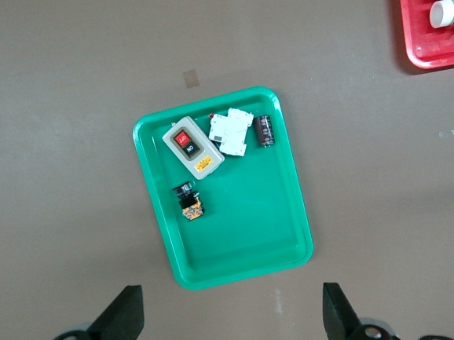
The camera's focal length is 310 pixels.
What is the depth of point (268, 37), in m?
0.532
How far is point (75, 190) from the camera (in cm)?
57.0
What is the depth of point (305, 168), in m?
0.563
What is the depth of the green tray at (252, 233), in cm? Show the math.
Physical size ~ 33.2 cm
Edges: (201, 101), (247, 277)
Size in pixels = sqrt((247 - 201)**2 + (277 - 101)**2) = 182 px
Distance = focal length * physical size / size in pixels = 310 * 33.2 / 182 = 56.5 cm
